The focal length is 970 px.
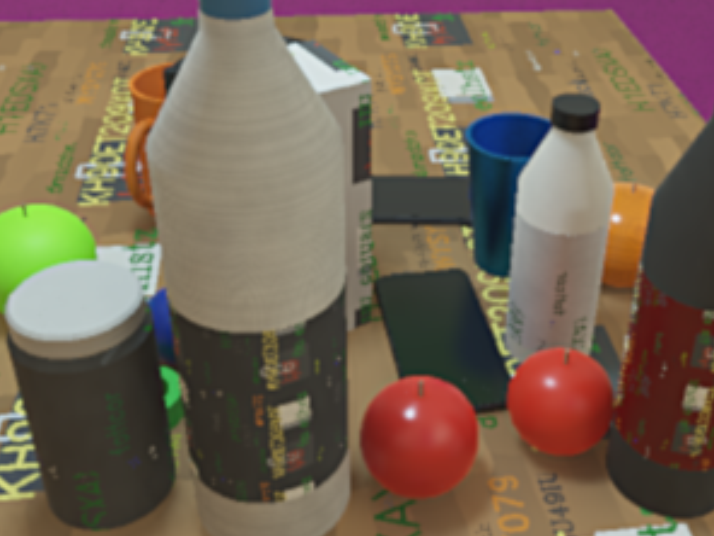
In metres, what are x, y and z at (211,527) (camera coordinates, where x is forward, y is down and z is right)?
(0.553, 0.142, -0.079)

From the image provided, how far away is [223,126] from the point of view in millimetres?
407

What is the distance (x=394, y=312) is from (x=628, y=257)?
6.88 inches

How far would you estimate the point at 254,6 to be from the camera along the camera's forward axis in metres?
0.397

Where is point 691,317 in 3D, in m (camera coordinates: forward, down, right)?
(0.476, 0.025, 0.168)

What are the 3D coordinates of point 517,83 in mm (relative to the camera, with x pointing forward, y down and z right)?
(1038, -202, 176)

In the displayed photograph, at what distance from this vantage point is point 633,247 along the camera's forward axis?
0.687m

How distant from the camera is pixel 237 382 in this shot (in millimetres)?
474

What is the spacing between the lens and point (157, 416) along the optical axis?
54.2 centimetres

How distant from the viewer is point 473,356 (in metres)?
0.662

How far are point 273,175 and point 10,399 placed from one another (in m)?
0.325

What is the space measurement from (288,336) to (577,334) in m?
0.256

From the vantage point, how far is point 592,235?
59.8cm

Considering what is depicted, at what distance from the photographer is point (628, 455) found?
55.2 centimetres

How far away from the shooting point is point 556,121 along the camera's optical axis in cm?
57.3
